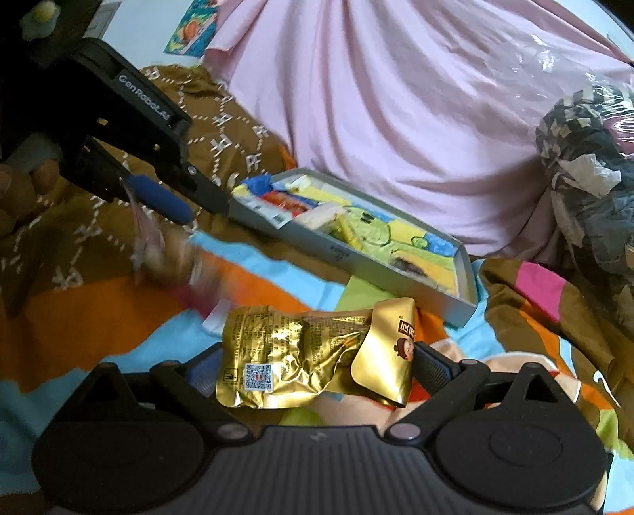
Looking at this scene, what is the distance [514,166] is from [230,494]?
0.704 meters

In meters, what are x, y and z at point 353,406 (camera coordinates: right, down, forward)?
(0.029, 0.112, 0.232)

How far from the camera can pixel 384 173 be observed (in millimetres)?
552

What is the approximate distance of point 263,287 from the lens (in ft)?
1.000

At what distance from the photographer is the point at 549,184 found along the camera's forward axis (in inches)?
17.00

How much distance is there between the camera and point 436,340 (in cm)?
30.6

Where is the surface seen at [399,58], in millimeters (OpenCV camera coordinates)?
(178, -483, 503)

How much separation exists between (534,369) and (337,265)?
0.955ft

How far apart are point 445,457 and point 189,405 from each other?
0.198ft

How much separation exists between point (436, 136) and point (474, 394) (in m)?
0.611

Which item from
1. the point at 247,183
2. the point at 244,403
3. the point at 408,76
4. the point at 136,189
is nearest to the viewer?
the point at 244,403

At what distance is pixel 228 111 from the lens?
1.397 ft

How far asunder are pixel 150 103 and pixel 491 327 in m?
0.417

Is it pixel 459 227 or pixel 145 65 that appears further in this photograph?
pixel 145 65

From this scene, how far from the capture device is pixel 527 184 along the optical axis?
0.536 m

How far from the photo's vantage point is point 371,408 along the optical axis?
0.774ft

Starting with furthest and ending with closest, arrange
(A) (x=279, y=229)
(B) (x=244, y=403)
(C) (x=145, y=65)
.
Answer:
(C) (x=145, y=65) → (A) (x=279, y=229) → (B) (x=244, y=403)

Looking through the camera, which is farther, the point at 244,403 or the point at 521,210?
the point at 521,210

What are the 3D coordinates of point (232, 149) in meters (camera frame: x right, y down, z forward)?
(-0.128, -0.187, 0.392)

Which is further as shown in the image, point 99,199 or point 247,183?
point 247,183

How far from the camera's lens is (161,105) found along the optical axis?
0.106 meters

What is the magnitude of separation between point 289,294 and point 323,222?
0.127 m

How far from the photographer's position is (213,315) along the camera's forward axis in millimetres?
255
